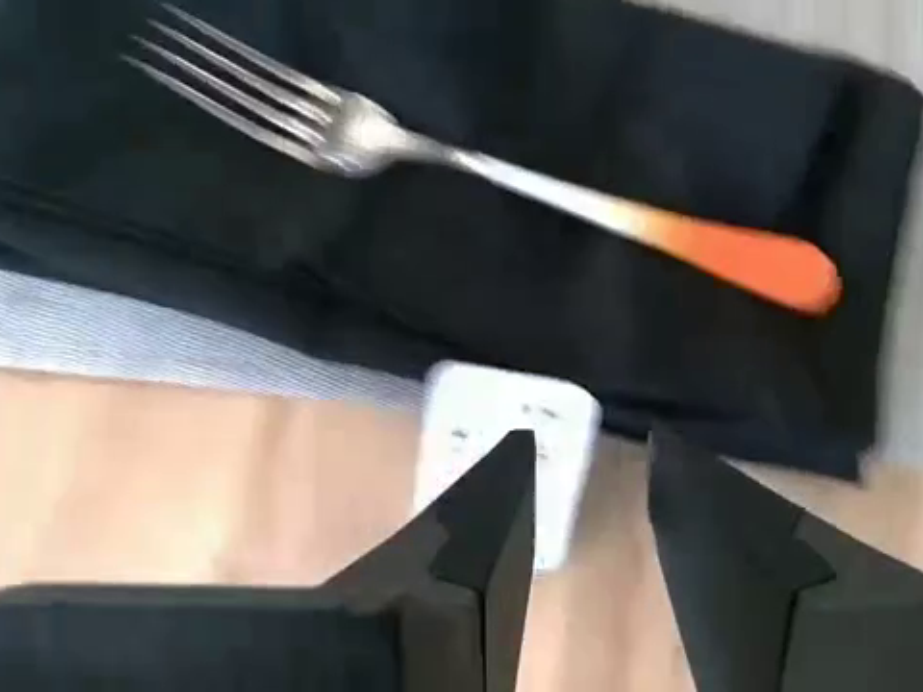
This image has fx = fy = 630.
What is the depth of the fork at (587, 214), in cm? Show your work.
True span ≈ 19.0 cm
Opposite edges: (141, 49), (831, 305)
Apparent span = √((831 − 141)² + (305 − 49)²) = 736 px
Depth = focal length × true span ÷ apparent span = 630 × 19.0 ÷ 736 = 16.3 cm
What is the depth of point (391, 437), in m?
0.16
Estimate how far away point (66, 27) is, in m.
0.15
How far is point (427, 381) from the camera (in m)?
0.15
